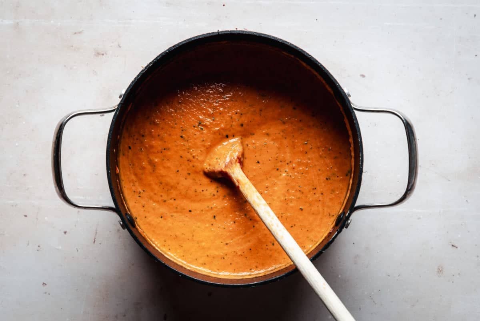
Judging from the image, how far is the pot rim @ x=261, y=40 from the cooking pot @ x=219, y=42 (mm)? 46 millimetres
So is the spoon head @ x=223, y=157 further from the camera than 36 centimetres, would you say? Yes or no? yes
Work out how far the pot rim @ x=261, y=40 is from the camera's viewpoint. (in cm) 65.2 centimetres
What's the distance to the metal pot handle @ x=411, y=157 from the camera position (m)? 0.633 metres
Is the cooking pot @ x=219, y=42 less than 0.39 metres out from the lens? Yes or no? no
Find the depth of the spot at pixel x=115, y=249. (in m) 0.721 metres
